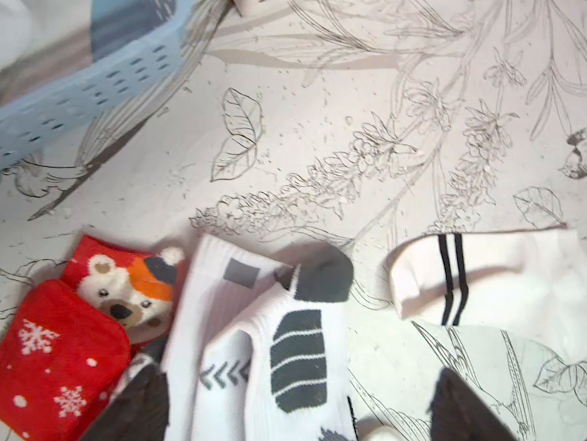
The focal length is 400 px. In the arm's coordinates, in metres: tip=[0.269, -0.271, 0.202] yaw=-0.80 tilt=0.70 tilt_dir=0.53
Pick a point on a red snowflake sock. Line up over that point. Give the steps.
Red snowflake sock: at (45, 382)
Going straight down, the gripper lands at: (251, 307)
Offset right in the picture ≈ -0.113 m
Offset up in the picture ≈ -0.037 m
Picture right, in the arm's axes = (cos(yaw), sin(yaw)) = (cos(-0.80), sin(-0.80)) = (0.697, -0.717)
Picture up, in the arm's axes = (-sin(yaw), cos(yaw)) = (0.717, 0.697)
Move = offset right × picture right + offset up × picture up = -0.113 × (0.697, -0.717) + (-0.037) × (0.717, 0.697) = (-0.105, 0.055) m
New position = tip + move = (0.269, -0.271) + (-0.105, 0.055) = (0.164, -0.216) m
Length of the move = √((-0.105)² + 0.055²) = 0.119 m
Lined up before moving (within 0.02 m)? 0.119 ≥ 0.02, so no
